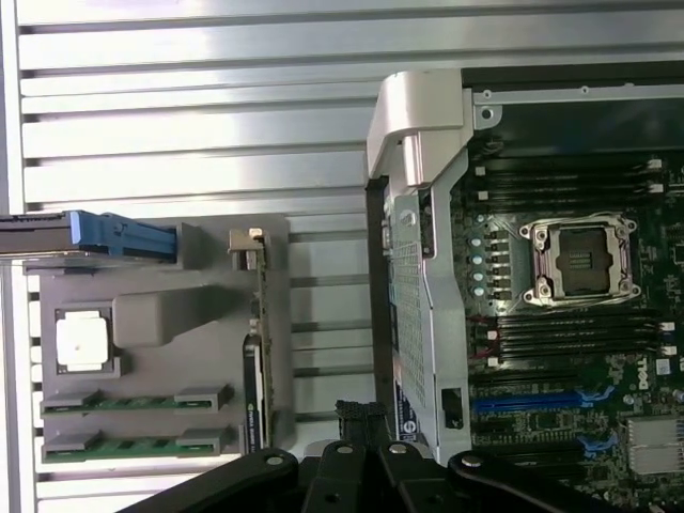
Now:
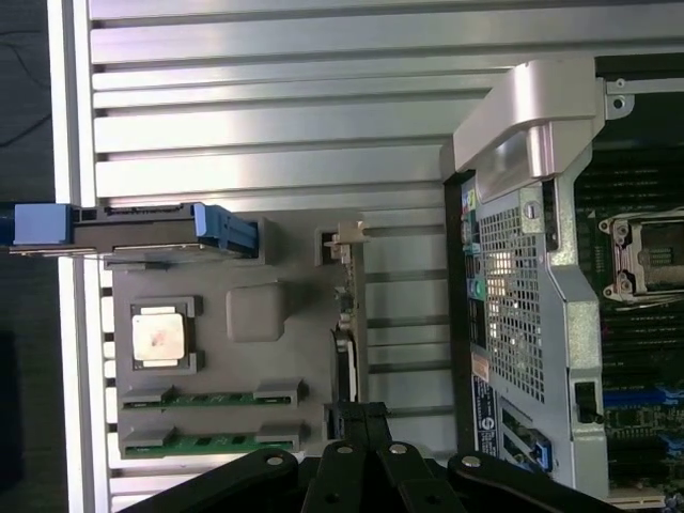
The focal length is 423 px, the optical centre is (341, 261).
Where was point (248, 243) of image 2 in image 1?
[162, 248]
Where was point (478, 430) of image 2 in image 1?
[400, 433]
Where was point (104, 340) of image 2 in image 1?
[31, 344]
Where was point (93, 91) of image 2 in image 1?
[21, 96]
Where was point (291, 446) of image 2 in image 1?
[211, 449]
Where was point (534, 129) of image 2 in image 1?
[408, 139]
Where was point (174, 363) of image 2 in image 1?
[98, 368]
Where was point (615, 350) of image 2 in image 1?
[535, 353]
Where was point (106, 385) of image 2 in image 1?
[33, 389]
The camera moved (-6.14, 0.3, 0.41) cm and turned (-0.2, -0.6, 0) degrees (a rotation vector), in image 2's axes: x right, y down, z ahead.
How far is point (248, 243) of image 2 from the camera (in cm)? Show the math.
Same point in image 1: (162, 248)
Lens distortion: small
With the camera's turn undone = (162, 248) rotated by (0.2, 0.6, 0) degrees = (167, 247)
Shift in x = 167 - 248 = -81 px
Pixels from centre = 167 - 341 = -174 px
Depth = (focal length × move right - pixels from centre × move ahead) / shift = (423 × (-6.14) - (-174) × 0.41) / (-81) = (-2597.22 - (-71.34)) / (-81) = -2525.88 / (-81) = 31.2 cm
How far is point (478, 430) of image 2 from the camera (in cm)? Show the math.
Same point in image 1: (400, 433)
Lens distortion: small
With the camera's turn undone = (400, 433) rotated by (0.2, 0.6, 0) degrees = (404, 432)
Shift in x = 404 - 478 = -74 px
Pixels from centre = 404 - 341 = 63 px
Depth = (focal length × move right - pixels from centre × move ahead) / shift = (423 × (-6.14) - 63 × 0.41) / (-74) = (-2597.22 - 25.83) / (-74) = -2623.05 / (-74) = 35.4 cm
